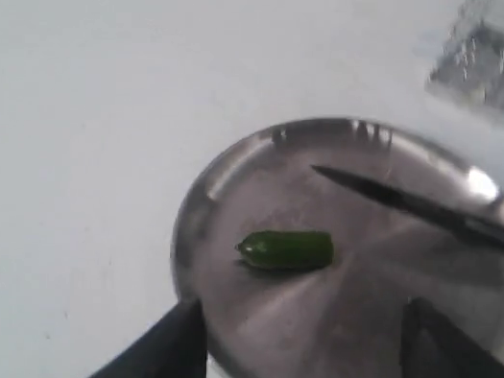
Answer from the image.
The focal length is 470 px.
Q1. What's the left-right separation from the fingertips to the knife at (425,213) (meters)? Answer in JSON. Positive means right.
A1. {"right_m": 0.094}

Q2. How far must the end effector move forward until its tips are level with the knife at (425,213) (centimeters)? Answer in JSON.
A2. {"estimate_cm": 23.1}

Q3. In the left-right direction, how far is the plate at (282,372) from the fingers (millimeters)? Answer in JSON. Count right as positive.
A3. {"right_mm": -11}

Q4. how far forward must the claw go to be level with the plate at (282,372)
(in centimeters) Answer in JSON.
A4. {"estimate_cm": 12.6}

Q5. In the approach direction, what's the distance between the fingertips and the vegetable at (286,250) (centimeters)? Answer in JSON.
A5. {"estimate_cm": 17.4}

